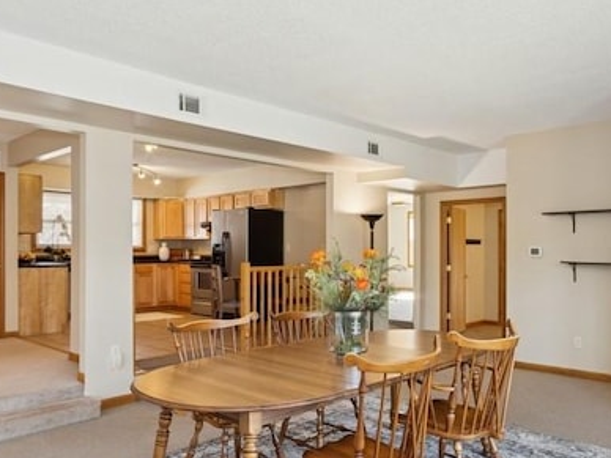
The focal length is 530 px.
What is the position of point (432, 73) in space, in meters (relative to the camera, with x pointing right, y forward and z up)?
(0.92, 3.83, 1.12)

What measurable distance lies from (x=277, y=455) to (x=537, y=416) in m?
2.33

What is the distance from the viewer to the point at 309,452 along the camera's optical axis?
2.27 metres

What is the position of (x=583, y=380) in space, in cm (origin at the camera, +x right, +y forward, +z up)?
(284, 524, -155)

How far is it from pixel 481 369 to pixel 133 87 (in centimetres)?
286

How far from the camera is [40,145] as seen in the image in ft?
19.1

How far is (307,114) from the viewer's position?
4866 mm

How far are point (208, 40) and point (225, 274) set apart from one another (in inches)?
206

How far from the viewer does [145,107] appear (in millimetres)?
3735

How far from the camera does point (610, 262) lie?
524 cm

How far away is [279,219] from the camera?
818 centimetres

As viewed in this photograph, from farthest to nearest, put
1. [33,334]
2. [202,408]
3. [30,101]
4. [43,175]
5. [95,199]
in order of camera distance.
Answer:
[43,175] > [33,334] > [95,199] > [30,101] > [202,408]

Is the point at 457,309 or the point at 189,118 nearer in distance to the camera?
the point at 189,118

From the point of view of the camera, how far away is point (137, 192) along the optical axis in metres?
9.73

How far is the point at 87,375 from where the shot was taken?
14.2 ft

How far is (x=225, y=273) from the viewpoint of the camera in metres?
8.10

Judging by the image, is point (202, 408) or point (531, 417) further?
point (531, 417)

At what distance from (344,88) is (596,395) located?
355cm

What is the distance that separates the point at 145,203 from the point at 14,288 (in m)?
3.66

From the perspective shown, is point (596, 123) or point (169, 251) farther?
point (169, 251)

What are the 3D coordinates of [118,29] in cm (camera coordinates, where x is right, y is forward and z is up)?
(-106, 307, 113)

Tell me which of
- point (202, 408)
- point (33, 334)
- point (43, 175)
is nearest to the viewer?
point (202, 408)

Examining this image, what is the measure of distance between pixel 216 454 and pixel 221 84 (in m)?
2.64
